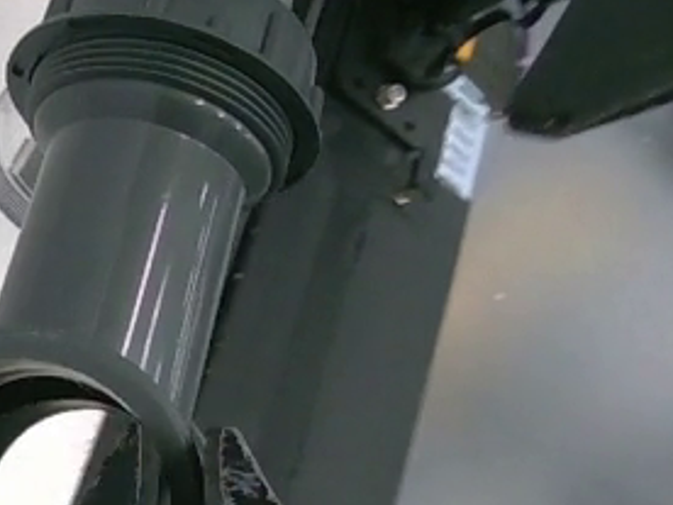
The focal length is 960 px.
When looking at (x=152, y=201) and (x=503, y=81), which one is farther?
(x=503, y=81)

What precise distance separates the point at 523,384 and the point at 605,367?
86 mm

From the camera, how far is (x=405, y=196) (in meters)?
0.525

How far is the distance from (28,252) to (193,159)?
0.120 ft

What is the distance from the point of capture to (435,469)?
0.505 meters

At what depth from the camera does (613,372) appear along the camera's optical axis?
635mm

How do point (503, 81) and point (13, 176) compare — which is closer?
point (13, 176)

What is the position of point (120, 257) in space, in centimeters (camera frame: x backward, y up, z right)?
(-16.8, -0.1, -3.8)

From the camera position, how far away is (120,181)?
17.7 cm

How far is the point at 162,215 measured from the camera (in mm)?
175

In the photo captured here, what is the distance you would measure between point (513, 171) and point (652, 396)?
187mm

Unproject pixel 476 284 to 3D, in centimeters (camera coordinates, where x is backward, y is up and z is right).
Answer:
(-55.6, -1.9, 7.7)

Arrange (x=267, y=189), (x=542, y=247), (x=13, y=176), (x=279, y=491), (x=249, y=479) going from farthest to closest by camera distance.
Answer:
1. (x=542, y=247)
2. (x=279, y=491)
3. (x=13, y=176)
4. (x=267, y=189)
5. (x=249, y=479)

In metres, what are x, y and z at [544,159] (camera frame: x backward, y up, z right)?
(-0.626, 0.056, 0.127)

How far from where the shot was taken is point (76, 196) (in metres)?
0.176

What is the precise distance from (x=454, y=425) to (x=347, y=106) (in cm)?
17.8

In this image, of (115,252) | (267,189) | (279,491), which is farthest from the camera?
(279,491)

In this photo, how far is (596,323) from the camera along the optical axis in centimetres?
63.2

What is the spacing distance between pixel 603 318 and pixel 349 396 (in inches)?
9.17

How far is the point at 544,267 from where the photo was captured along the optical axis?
0.603 meters

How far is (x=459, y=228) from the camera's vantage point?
1.811ft

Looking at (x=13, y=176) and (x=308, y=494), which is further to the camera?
(x=308, y=494)

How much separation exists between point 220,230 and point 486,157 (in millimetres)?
417
